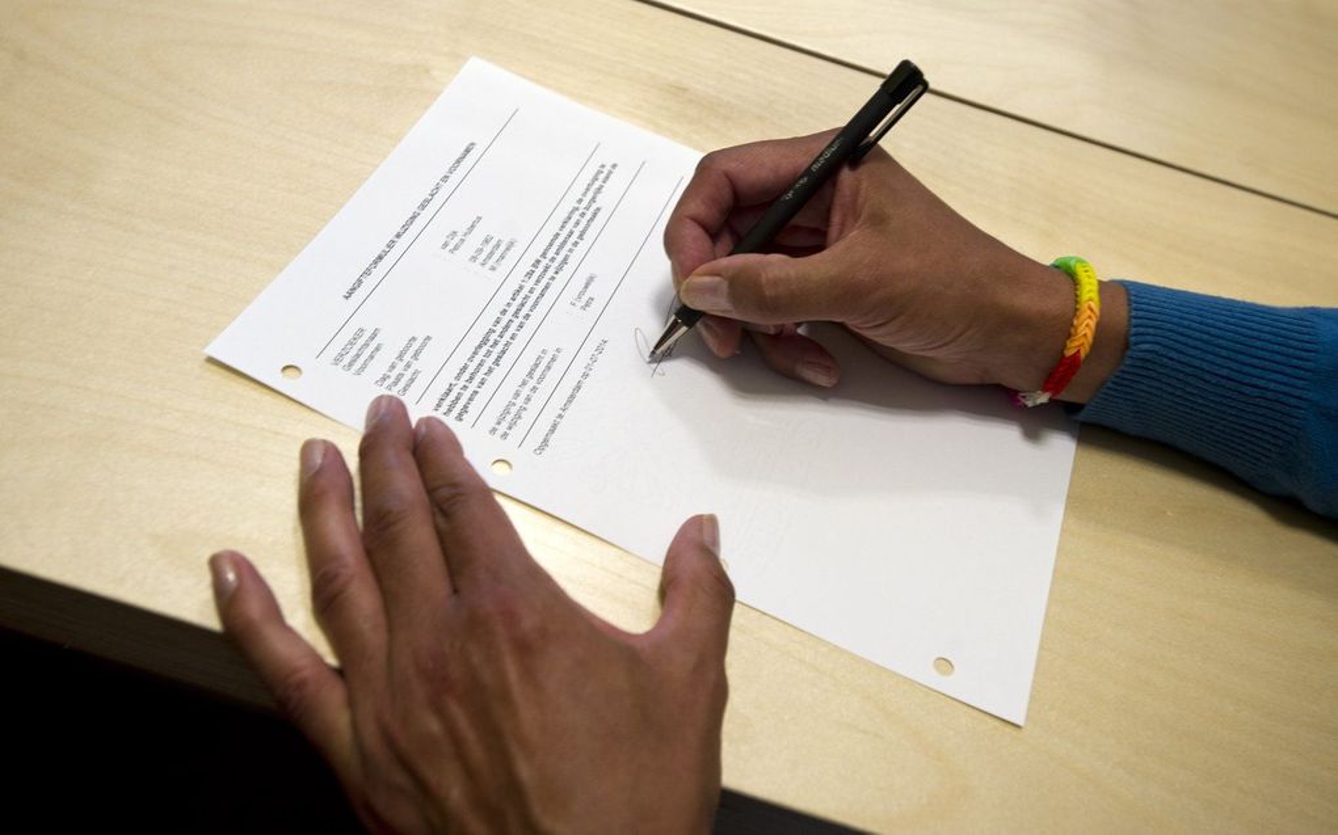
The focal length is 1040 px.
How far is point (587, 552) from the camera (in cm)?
31.9
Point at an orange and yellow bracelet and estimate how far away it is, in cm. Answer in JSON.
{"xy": [1076, 333], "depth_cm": 36.4}
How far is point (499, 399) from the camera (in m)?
0.340
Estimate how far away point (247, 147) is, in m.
0.381
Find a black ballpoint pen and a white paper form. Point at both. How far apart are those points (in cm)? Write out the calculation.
Black ballpoint pen: pixel (819, 174), depth ~ 35.3 cm
White paper form: pixel (649, 447), depth ~ 34.0 cm
Gap across the image ~ 10.9 cm
Depth gap = 35.3 - 34.0 = 1.3 cm
Total distance = sqrt(gap across the image**2 + depth gap**2) = sqrt(10.9**2 + 1.3**2) = 11.0 cm
